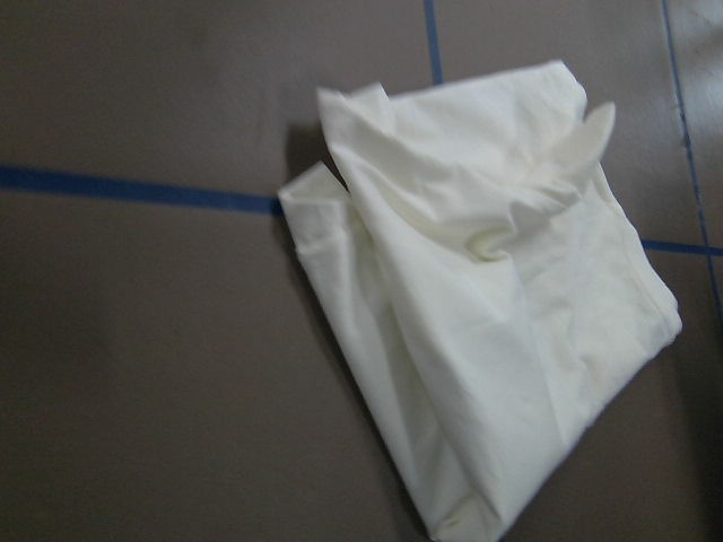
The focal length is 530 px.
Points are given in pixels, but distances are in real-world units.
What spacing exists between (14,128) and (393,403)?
231mm

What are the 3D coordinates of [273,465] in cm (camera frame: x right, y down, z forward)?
(-4.5, 9.8, 26.7)

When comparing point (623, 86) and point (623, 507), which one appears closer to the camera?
point (623, 507)

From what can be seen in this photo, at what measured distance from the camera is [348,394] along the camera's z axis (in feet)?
0.97

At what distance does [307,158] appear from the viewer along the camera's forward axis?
1.014 feet

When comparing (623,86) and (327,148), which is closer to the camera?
(327,148)

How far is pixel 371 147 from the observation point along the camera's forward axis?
0.31 meters

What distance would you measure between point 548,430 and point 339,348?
0.14 meters

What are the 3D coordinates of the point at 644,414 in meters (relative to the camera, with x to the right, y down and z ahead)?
(0.247, 0.124, 0.459)

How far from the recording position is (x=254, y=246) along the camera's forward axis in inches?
11.09

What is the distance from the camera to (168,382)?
0.809ft

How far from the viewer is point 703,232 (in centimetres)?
59.6

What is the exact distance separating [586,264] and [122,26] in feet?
1.18

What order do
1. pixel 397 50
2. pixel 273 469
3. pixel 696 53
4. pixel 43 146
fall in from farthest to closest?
1. pixel 696 53
2. pixel 397 50
3. pixel 273 469
4. pixel 43 146

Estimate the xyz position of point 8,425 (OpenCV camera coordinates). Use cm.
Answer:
(-14.2, 6.1, 21.0)

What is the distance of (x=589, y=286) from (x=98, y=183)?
0.35 m

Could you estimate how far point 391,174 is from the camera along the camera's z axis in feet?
1.04

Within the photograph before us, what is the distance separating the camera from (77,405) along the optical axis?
22.4 centimetres

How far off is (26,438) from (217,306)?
0.10m

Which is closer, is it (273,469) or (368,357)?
(273,469)

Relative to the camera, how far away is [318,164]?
1.020 ft

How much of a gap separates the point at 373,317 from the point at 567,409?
164 millimetres

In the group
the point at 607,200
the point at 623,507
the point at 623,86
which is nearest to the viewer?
the point at 623,507
